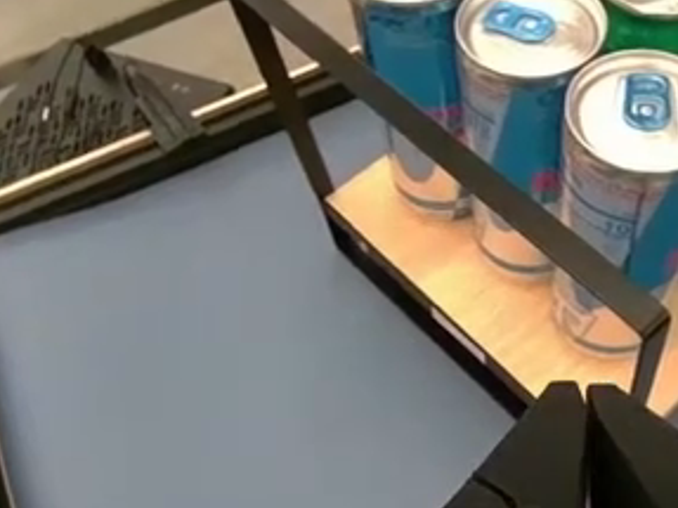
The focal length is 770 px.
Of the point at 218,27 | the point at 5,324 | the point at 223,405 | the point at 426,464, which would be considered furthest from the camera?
the point at 218,27

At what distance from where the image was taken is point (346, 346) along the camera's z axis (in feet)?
1.356

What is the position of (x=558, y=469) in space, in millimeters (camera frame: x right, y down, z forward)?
(22, 22, 73)

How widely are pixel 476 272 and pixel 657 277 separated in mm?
109

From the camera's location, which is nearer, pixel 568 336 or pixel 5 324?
pixel 568 336

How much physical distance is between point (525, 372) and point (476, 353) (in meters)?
0.028

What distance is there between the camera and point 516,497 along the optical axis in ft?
0.222

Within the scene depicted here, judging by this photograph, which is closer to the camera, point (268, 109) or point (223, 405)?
point (223, 405)

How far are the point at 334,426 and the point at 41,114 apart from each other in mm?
707

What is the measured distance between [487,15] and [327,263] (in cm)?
20.7

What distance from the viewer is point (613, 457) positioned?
7.8 cm

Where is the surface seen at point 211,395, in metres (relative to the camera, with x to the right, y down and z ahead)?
(-0.063, 0.073, 0.415)

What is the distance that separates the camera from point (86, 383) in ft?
1.426

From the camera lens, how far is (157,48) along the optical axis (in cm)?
178.9

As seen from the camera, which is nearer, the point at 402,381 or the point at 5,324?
the point at 402,381

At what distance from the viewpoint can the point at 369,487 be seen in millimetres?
371

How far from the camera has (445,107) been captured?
313 mm

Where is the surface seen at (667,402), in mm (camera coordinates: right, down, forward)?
(143, 66, 314)

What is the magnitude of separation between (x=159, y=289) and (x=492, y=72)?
264 mm

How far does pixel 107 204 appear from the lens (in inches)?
19.47

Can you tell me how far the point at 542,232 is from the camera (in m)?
0.214

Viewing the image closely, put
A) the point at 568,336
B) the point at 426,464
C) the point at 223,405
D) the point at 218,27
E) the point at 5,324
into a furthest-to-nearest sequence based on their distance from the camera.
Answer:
1. the point at 218,27
2. the point at 5,324
3. the point at 223,405
4. the point at 426,464
5. the point at 568,336

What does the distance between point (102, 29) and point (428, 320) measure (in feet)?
5.392
